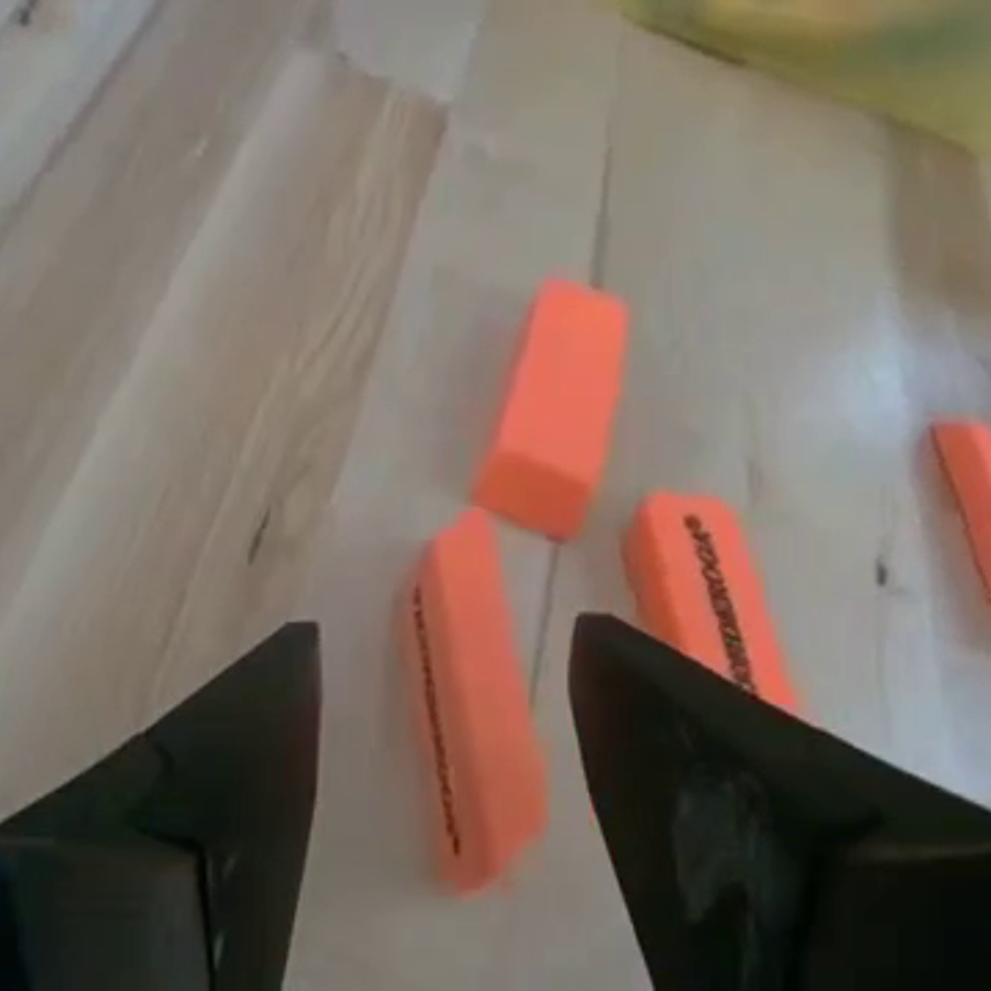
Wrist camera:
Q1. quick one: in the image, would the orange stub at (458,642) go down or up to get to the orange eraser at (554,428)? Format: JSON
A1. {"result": "up"}

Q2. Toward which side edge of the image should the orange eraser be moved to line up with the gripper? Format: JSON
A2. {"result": "left"}

